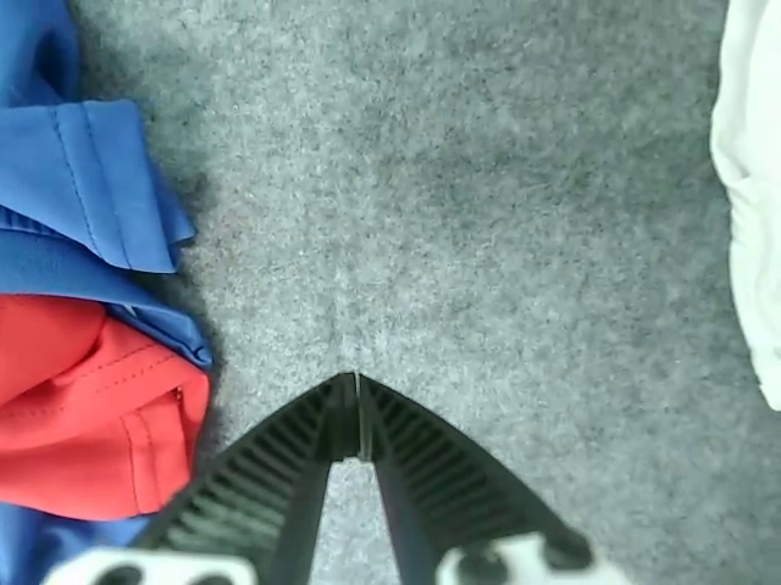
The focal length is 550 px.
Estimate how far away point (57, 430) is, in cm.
16.1
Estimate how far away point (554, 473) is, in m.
0.195
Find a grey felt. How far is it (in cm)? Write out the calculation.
Location: (454, 200)
Endpoints: (161, 292), (729, 292)
Size in the image = 729 − 161 = 568 px
Real size ≈ 18.6 cm
Distance = focal length × real size / size in the image = 550 × 18.6 / 568 = 18.0 cm
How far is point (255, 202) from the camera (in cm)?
17.8
